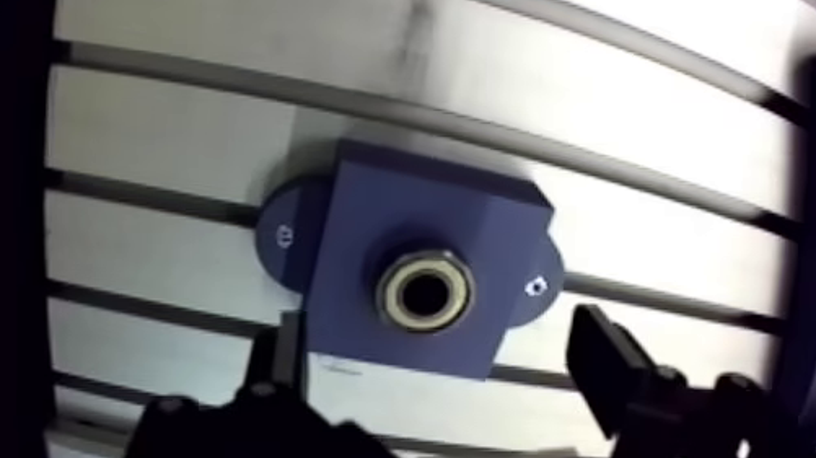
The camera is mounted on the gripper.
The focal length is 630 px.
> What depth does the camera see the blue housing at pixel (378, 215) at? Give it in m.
The camera is 0.202 m from the blue housing at pixel (378, 215).
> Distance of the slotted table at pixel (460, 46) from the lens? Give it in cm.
It's roughly 19.9 cm from the lens.
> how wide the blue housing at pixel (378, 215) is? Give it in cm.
I'd say 7.8 cm.
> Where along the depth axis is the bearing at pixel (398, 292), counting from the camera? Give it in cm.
Roughly 20.7 cm from the viewpoint.
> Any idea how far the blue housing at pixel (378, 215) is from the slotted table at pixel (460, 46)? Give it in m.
It's about 0.064 m.
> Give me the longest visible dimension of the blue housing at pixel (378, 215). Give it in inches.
I'd guess 4.6 in.
